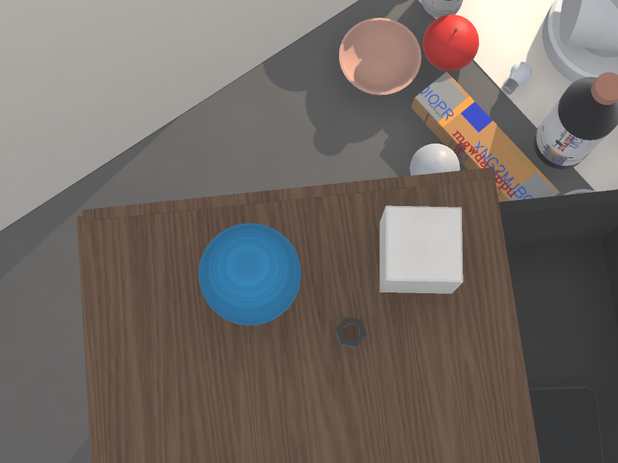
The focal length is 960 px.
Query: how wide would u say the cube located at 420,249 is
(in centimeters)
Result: 4.7cm
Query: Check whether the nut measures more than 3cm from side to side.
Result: No
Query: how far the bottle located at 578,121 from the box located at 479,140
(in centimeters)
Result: 13.1cm
